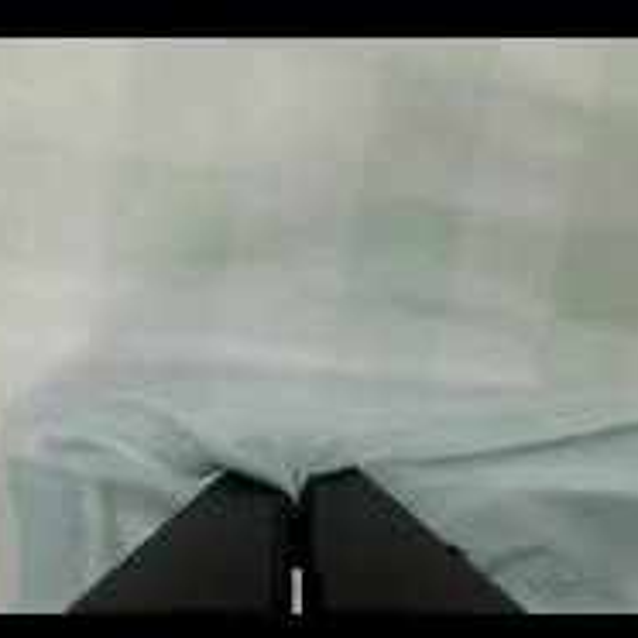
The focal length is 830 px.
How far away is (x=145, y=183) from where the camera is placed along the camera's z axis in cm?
24.9

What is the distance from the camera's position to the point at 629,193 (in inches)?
11.20

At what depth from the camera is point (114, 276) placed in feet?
0.83

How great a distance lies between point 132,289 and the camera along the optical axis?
0.26 meters

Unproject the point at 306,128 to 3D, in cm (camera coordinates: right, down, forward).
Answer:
(-0.4, -5.9, 25.7)

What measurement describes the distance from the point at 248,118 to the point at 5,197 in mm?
76

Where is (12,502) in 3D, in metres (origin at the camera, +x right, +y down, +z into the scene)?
(-0.097, 0.058, 0.257)

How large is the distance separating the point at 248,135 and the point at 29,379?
0.331ft

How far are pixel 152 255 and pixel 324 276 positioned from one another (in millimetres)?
55

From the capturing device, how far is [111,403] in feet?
0.85

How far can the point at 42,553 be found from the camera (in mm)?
261

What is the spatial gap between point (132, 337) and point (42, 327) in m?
0.03

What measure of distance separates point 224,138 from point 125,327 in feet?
0.22

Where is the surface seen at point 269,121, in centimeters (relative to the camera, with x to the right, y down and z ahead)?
(-1.5, -6.0, 25.4)

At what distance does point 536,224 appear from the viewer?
10.99 inches

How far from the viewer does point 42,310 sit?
250 mm

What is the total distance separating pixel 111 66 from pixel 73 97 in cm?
1.4

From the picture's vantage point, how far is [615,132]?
0.917ft
